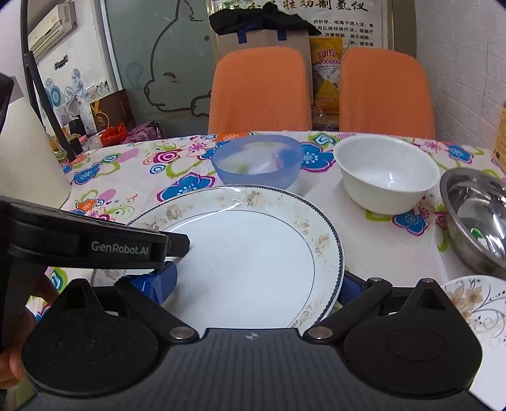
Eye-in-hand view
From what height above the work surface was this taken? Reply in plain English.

The lens's height over the work surface is 156 mm.

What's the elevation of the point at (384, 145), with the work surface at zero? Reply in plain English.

Relative to the work surface, the height of the point at (384, 145) is 40 mm.

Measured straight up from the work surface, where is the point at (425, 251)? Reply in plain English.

Measured up from the work surface, the point at (425, 251) is at 0 mm.

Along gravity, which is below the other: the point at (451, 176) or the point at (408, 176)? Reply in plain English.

Of the point at (451, 176) and the point at (408, 176), the point at (408, 176) is lower.

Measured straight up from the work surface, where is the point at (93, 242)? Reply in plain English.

The point at (93, 242) is 107 mm above the work surface.

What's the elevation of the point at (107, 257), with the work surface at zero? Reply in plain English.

Relative to the work surface, the height of the point at (107, 257) is 97 mm.

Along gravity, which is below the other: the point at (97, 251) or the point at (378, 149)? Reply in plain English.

Of the point at (97, 251) and the point at (378, 149), the point at (378, 149) is lower.

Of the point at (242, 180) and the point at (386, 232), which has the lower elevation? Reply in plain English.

The one that's lower is the point at (386, 232).

